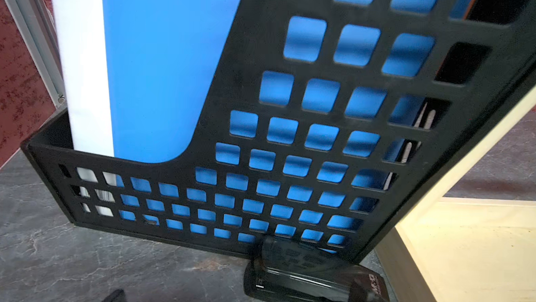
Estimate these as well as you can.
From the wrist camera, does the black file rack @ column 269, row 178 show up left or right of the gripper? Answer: The black file rack @ column 269, row 178? right.
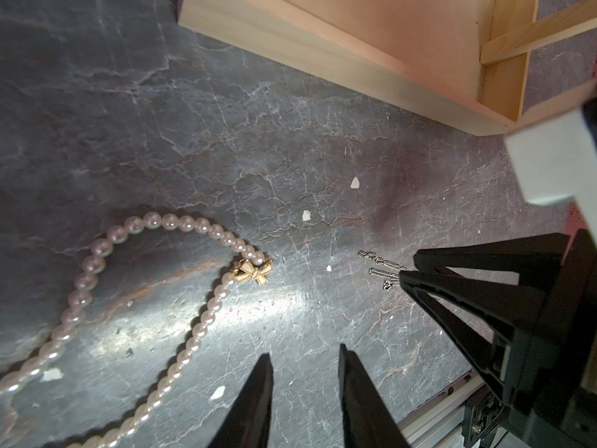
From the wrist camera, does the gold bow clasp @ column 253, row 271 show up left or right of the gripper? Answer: The gold bow clasp @ column 253, row 271? left.
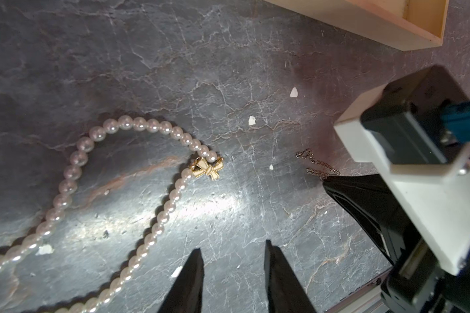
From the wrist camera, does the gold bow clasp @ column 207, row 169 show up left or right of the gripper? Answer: The gold bow clasp @ column 207, row 169? left.
